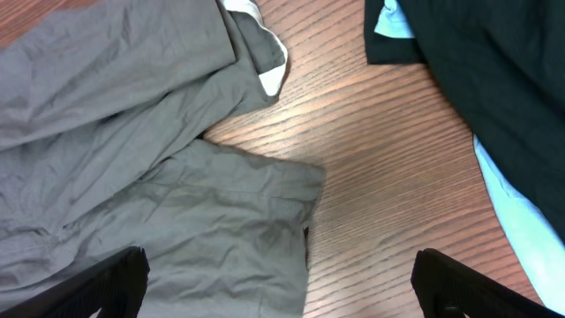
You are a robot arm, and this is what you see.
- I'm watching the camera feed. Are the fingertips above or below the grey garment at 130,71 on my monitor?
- The fingertips appear below the grey garment at 130,71 in the image.
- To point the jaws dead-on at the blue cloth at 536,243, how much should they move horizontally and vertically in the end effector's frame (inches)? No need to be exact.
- Go 9 inches to the right and 4 inches down.
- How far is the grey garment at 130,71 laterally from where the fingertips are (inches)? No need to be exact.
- I'd say 6 inches to the left.
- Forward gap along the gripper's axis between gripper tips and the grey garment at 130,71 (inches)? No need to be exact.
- About 9 inches along the axis.
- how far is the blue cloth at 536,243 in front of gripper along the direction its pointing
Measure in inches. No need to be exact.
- 6 inches.
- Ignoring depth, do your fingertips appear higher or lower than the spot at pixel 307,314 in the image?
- In the image, the fingertips appear higher than the spot at pixel 307,314.
